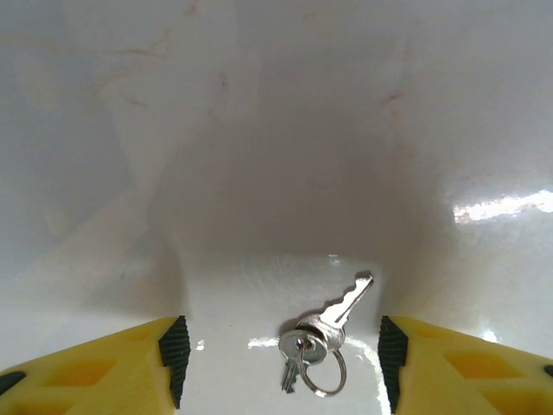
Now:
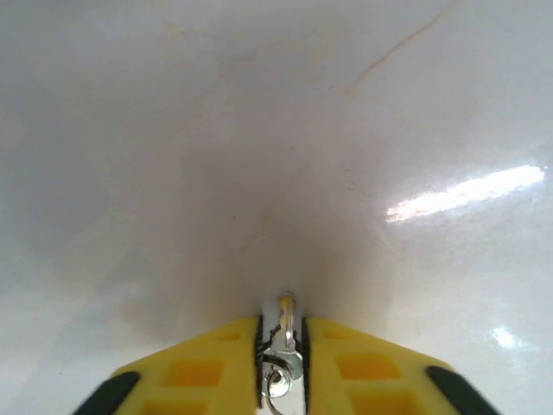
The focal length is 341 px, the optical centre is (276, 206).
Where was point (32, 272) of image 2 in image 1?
[204, 314]
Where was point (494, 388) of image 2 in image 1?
out of view
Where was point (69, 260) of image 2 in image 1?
[241, 309]
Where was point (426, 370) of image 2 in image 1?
on the gripper
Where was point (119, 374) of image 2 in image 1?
on the gripper
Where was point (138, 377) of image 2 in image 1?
on the gripper
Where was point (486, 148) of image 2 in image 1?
out of view
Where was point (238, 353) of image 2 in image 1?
on the gripper
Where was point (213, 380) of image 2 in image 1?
on the gripper
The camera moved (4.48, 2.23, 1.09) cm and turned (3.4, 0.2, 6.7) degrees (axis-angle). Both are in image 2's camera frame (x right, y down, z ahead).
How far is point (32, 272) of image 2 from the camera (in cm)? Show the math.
Match in image 1: (204, 314)
Lens distortion: small
With the camera's turn undone = (204, 314) rotated by (-3.4, -0.2, -6.7) degrees = (216, 345)
Shift in x = 216 − 32 = 184 px
Pixels from centre = 216 − 276 = -60 px
Depth = (focal length × move right − pixels from centre × move ahead) ÷ shift = (341 × 4.48 − (-60) × 1.09) ÷ 184 = (1527.68 − (-65.4)) ÷ 184 = 1593.08 ÷ 184 = 8.7 cm
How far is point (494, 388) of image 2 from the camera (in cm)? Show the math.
Match in image 1: out of view, so can't triangulate
Depth ≈ 9.9 cm
